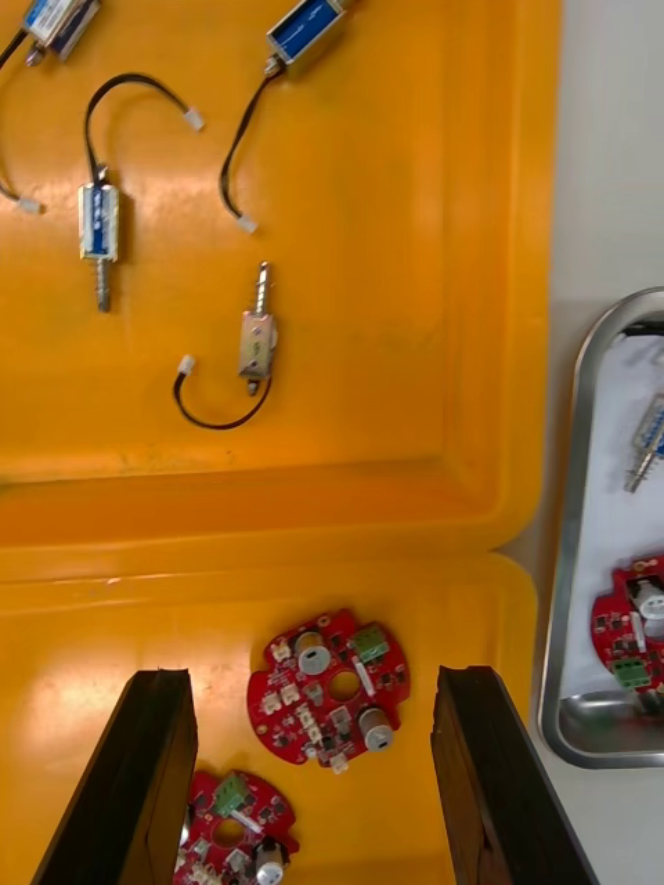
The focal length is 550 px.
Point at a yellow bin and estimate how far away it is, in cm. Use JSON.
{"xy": [401, 213], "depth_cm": 24.8}
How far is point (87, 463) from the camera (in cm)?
26.9
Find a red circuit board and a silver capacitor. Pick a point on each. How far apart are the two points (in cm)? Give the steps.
Red circuit board: pixel (291, 714), depth: about 29.5 cm
Silver capacitor: pixel (376, 733), depth: about 28.9 cm
Gap across the image: about 4.7 cm
Depth gap = 29.5 - 28.9 = 0.6 cm
Distance = sqrt(gap across the image^2 + depth gap^2) = sqrt(4.7^2 + 0.6^2) = 4.7 cm
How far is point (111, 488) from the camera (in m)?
0.267
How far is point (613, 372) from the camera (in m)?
0.270
